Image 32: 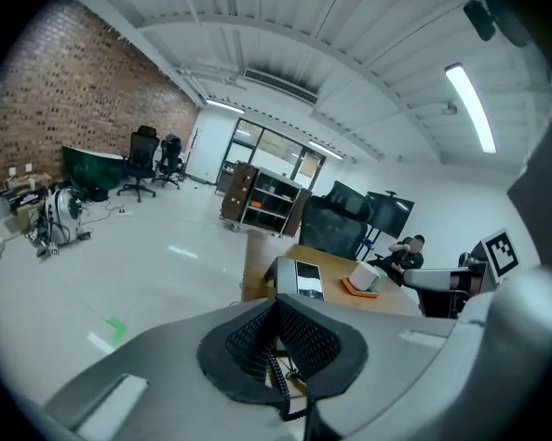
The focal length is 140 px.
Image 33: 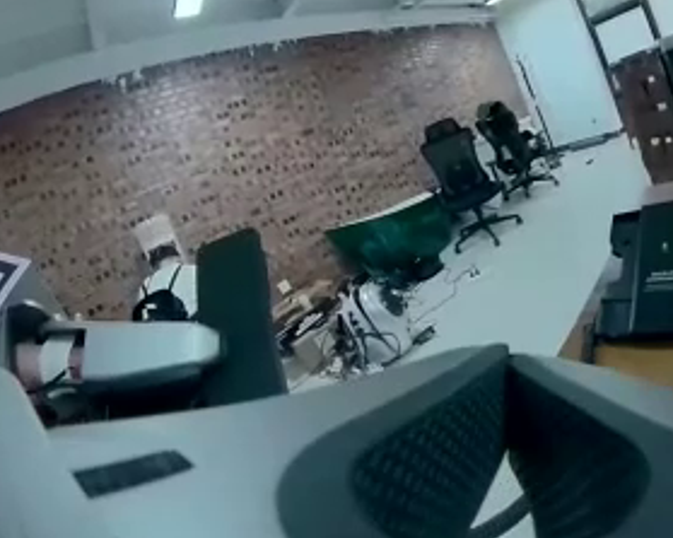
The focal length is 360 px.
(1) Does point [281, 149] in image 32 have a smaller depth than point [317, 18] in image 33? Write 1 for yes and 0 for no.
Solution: 0
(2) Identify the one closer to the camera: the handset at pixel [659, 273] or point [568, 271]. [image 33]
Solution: The handset at pixel [659, 273]
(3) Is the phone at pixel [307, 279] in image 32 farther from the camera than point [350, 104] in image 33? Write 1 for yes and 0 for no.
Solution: 0
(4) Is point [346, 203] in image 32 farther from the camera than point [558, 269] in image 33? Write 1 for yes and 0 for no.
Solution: 0
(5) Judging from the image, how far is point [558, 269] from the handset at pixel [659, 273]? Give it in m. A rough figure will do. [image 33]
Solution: 1.7m
